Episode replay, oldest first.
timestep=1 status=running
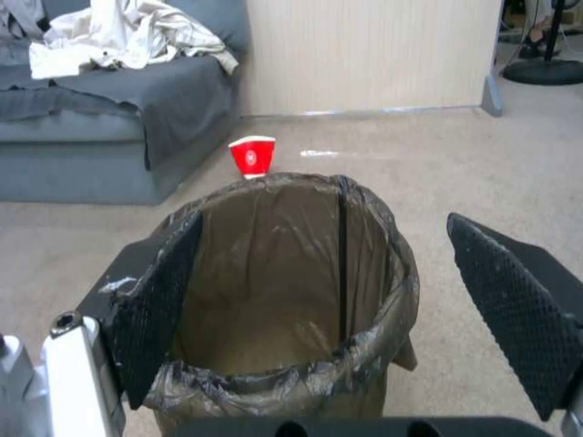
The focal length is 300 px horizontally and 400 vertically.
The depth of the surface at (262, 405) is 16.8 centimeters.
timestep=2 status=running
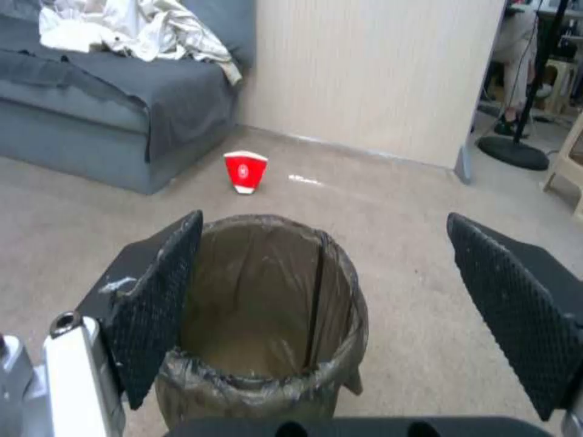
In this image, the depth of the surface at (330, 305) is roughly 42.3 centimeters.
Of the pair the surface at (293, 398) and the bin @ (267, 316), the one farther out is the bin @ (267, 316).
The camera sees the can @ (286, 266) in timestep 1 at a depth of 39.7 centimeters.
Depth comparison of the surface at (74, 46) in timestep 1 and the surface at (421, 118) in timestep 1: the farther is the surface at (421, 118) in timestep 1.
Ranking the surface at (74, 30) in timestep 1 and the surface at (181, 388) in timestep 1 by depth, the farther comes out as the surface at (74, 30) in timestep 1.
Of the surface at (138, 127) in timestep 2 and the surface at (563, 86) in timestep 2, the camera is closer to the surface at (138, 127) in timestep 2.
